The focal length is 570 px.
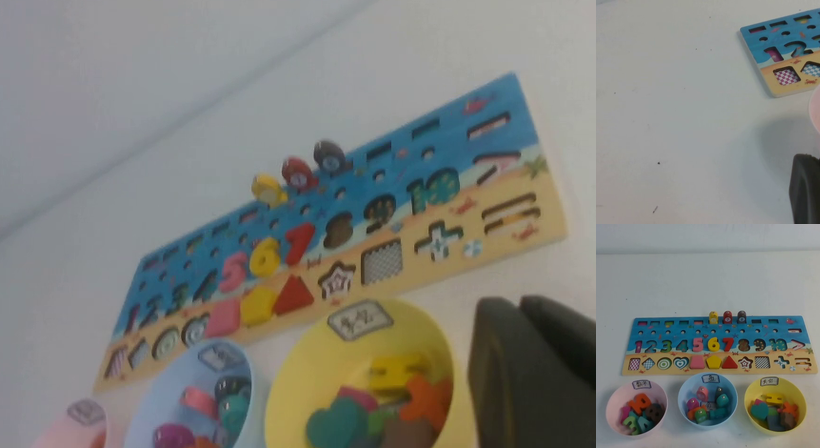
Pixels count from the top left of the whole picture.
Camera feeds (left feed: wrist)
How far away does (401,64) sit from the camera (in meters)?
0.573

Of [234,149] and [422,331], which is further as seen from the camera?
[234,149]

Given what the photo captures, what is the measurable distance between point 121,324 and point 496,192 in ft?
1.353

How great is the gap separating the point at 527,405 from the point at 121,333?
57.3 centimetres

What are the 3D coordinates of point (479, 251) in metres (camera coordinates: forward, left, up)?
(0.362, -0.113, -0.018)

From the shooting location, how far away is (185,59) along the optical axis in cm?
79.9

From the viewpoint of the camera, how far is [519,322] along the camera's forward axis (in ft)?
0.329

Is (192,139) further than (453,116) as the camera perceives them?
Yes

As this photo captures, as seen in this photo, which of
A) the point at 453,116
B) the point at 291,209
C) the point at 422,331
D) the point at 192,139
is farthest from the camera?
the point at 192,139

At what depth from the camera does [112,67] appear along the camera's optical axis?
0.811 metres

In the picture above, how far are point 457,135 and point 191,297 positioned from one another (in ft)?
0.938

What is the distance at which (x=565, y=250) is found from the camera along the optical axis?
32.7 centimetres

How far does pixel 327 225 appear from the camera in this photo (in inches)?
19.01

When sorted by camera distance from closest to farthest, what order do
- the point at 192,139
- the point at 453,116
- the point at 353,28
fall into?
the point at 453,116 < the point at 353,28 < the point at 192,139

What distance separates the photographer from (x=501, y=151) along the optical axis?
0.404 m

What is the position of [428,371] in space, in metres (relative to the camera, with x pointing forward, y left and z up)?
(0.323, -0.072, -0.083)

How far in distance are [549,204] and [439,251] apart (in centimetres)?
7.4

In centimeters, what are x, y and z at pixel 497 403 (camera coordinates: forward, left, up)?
(9.9, -3.4, -3.1)

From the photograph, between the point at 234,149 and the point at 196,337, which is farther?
the point at 234,149

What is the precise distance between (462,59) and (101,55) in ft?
1.684

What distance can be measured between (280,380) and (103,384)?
0.281 metres

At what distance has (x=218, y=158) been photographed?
0.729m

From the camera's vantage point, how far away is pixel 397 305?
1.068 feet
